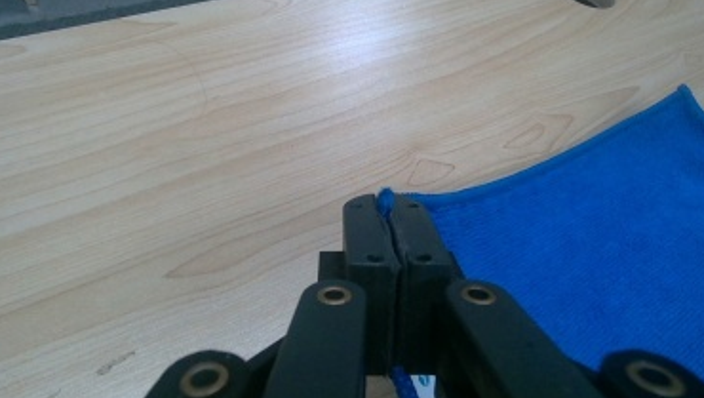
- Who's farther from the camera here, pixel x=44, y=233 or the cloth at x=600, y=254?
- the cloth at x=600, y=254
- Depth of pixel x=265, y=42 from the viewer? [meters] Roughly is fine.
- about 0.27 m
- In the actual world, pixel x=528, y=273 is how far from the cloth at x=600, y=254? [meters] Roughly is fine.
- about 0.04 m
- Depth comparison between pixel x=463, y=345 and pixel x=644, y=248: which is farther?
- pixel x=644, y=248
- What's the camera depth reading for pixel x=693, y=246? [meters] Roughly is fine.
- about 0.22 m
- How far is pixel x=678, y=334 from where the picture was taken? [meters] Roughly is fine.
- about 0.19 m
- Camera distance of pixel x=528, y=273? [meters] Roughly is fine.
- about 0.20 m
